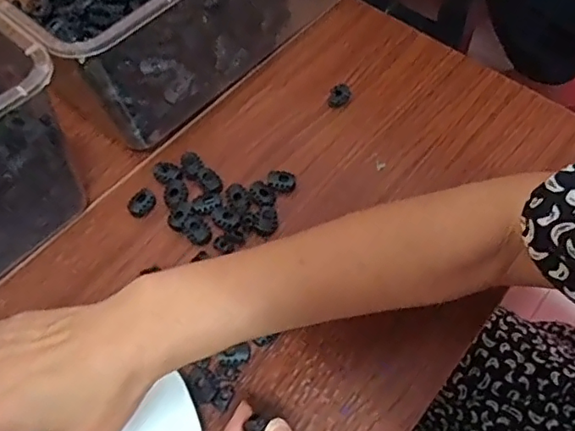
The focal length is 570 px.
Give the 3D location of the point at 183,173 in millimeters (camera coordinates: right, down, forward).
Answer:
(-82, -34, 455)

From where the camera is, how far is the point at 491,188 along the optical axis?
1.096 ft

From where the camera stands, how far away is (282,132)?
18.81 inches

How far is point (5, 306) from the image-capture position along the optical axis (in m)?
0.410

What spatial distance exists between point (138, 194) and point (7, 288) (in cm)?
11.2

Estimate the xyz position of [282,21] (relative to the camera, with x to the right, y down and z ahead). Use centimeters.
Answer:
(-0.4, -17.7, 51.8)

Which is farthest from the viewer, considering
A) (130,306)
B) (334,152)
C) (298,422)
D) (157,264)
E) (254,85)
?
(254,85)

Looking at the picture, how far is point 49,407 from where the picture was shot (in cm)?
28.3

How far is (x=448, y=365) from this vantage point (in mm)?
382

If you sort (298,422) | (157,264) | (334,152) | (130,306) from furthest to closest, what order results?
(334,152) > (157,264) > (298,422) > (130,306)

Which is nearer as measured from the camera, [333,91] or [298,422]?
[298,422]

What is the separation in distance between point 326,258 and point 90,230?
21.9 cm

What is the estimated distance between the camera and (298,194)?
44.5 centimetres

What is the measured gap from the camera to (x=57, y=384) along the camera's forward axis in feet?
0.932

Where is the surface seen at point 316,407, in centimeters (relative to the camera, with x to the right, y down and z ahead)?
(1.9, 12.5, 37.1)

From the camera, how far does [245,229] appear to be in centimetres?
43.0

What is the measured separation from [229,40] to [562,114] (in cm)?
29.2

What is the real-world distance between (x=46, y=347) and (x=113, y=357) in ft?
0.112

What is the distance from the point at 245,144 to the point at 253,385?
195mm

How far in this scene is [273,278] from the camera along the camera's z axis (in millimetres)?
305

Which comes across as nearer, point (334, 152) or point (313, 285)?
point (313, 285)

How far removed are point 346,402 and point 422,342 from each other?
0.068 m
